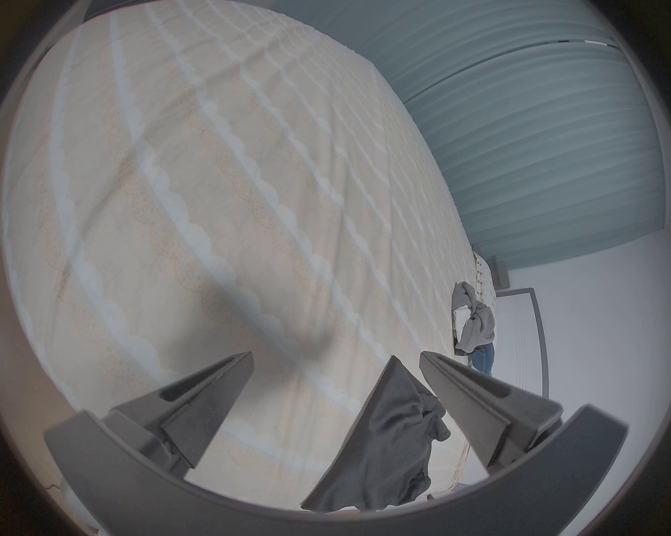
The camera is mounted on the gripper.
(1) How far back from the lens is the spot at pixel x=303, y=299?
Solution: 6.3 inches.
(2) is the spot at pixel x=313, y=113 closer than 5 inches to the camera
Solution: No.
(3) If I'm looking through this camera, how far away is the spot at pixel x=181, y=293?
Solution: 3.7 inches.
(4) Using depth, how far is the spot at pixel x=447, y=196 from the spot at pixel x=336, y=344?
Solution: 40.5 inches.
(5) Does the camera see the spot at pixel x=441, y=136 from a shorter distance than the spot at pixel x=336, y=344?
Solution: No.
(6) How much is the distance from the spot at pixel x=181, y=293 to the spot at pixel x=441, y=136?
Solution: 62.6 inches.
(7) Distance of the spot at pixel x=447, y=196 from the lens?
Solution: 33.7 inches.
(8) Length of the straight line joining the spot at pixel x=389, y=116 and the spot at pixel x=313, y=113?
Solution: 17.6 inches.
